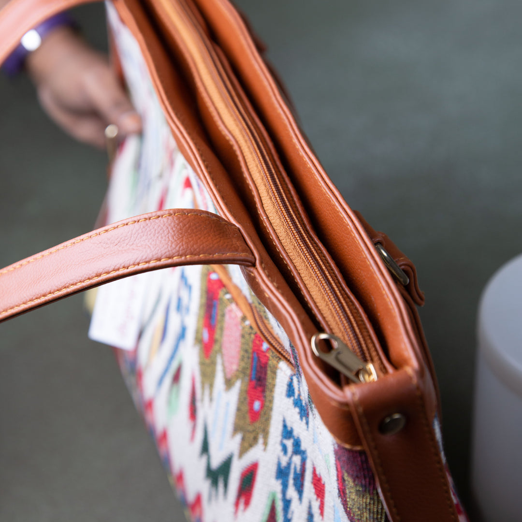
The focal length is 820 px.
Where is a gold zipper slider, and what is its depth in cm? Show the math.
Location: (343, 359)
Edges: (312, 337), (376, 380)
Size in the image = sqrt((376 - 312)^2 + (380 - 337)^2) = 77 px
Actual size: about 3.8 cm
Distance from the camera = focal length * actual size / size in the image = 820 * 3.8 / 77 = 40.5 cm
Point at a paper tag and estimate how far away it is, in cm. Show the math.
Location: (119, 312)
Edges: (107, 344), (132, 275)
Size in the image = sqrt((132 - 107)^2 + (344 - 275)^2) = 73 px
Actual size: about 6.3 cm
Distance from the camera = focal length * actual size / size in the image = 820 * 6.3 / 73 = 70.8 cm
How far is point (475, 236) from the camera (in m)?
1.012
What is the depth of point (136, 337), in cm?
71.3
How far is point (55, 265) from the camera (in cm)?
45.2
